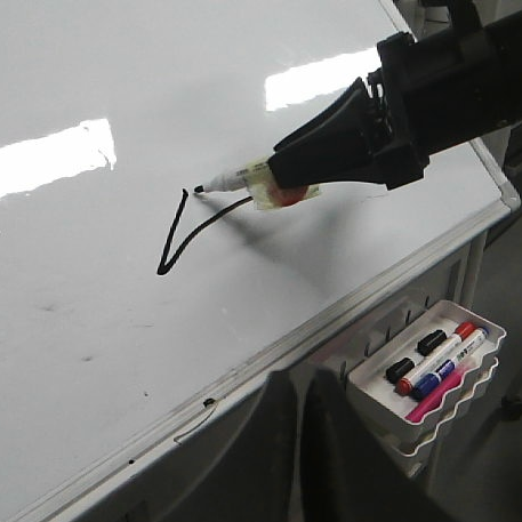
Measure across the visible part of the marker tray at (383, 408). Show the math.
Actual size ≈ 10.7 cm
Opposite edges: (395, 336), (467, 408)
Size in pixels = √((467 - 395)² + (408 - 336)²) = 102 px
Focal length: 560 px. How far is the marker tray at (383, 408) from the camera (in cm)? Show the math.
Depth = focal length · actual size / size in pixels = 560 · 10.7 / 102 = 58.7 cm
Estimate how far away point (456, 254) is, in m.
0.664
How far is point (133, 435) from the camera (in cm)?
30.1
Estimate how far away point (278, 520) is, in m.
0.065
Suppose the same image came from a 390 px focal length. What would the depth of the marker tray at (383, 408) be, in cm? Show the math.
Depth = focal length · actual size / size in pixels = 390 · 10.7 / 102 = 40.9 cm
